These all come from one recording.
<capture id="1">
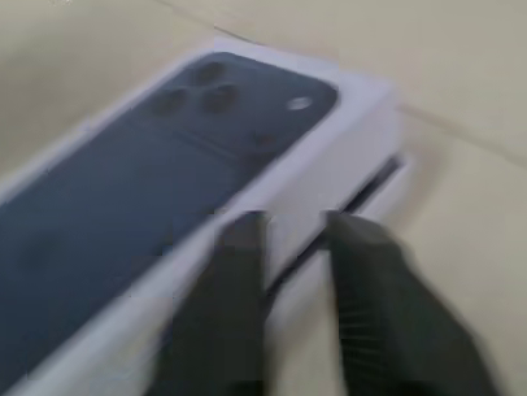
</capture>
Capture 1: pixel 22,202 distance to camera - 146mm
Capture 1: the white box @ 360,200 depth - 138mm
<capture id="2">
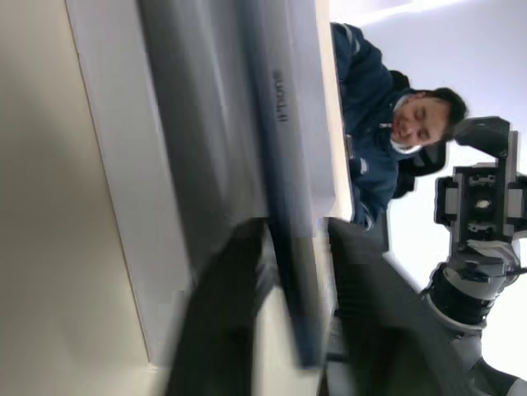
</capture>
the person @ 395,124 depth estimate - 1005mm
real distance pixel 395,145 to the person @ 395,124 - 64mm
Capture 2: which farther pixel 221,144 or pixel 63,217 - pixel 221,144
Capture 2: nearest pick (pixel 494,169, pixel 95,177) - pixel 95,177
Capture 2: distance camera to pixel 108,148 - 90mm
